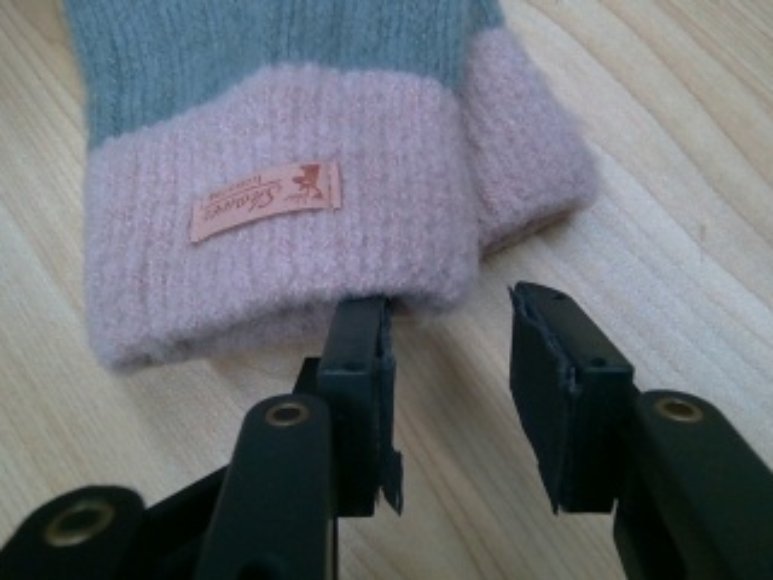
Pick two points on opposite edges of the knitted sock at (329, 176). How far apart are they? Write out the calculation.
Real size ≈ 8.3 cm
Edges: (84, 185), (468, 172)
Size in the image = √((468 − 84)² + (185 − 172)²) = 384 px
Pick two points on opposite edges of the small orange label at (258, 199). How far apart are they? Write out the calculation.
Real size ≈ 3.0 cm
Edges: (193, 215), (338, 180)
Size in the image = √((338 − 193)² + (215 − 180)²) = 149 px
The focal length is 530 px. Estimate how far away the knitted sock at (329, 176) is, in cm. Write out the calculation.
Depth = focal length × real size ÷ size in the image = 530 × 8.3 ÷ 384 = 11.5 cm
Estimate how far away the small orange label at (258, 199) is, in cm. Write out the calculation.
Depth = focal length × real size ÷ size in the image = 530 × 3.0 ÷ 149 = 10.7 cm
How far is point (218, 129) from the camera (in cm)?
11.2
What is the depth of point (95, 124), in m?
0.118
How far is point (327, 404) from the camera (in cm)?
6.9
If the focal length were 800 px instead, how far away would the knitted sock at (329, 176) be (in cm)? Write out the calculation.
Depth = focal length × real size ÷ size in the image = 800 × 8.3 ÷ 384 = 17.3 cm
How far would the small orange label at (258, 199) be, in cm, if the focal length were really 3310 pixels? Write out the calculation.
Depth = focal length × real size ÷ size in the image = 3310 × 3.0 ÷ 149 = 66.6 cm
